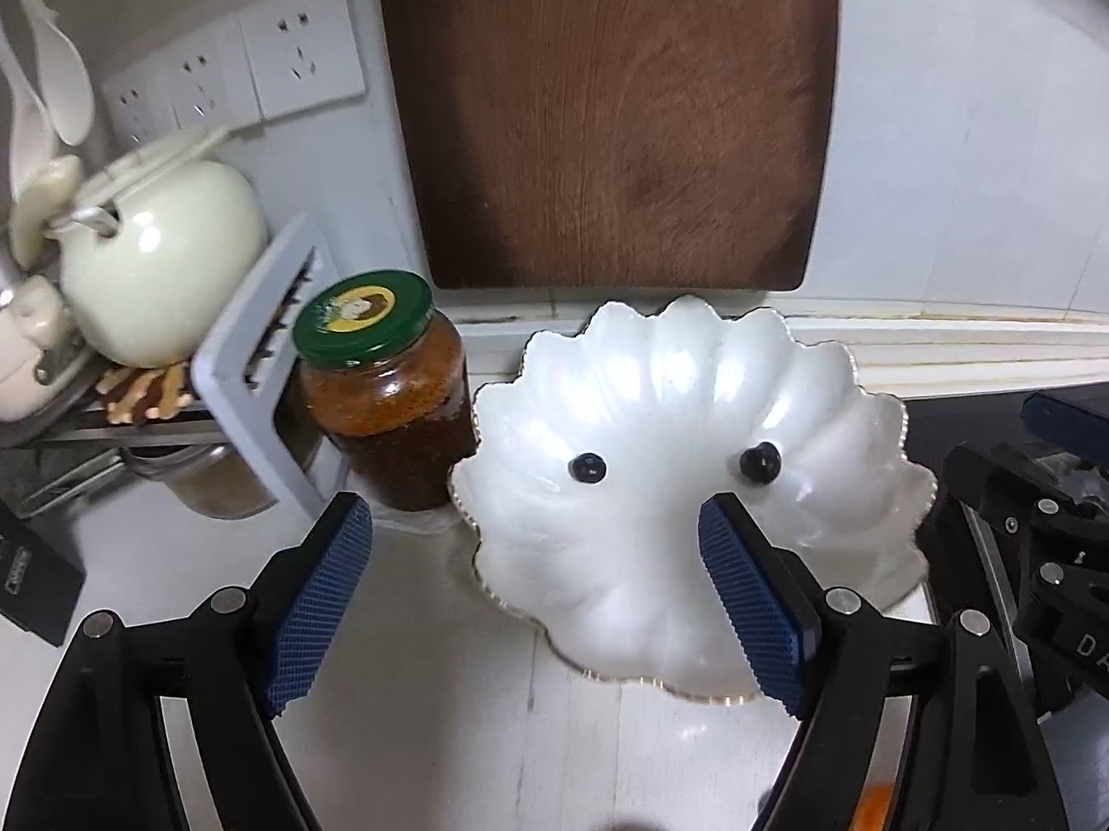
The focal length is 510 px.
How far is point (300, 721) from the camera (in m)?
0.221
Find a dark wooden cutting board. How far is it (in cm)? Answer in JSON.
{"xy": [607, 52], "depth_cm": 24.1}
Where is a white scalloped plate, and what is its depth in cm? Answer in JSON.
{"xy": [648, 375], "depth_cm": 37.0}
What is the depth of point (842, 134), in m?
0.275
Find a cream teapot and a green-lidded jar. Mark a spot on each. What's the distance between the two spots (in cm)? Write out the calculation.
Cream teapot: pixel (161, 259), depth ≈ 22.7 cm
Green-lidded jar: pixel (385, 390), depth ≈ 25.8 cm
Offset across the image ≈ 15.3 cm
Depth offset = 25.8 - 22.7 = 3.1 cm
Total distance = sqrt(offset across the image^2 + depth offset^2) = sqrt(15.3^2 + 3.1^2) = 15.6 cm
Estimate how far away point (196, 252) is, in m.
0.245
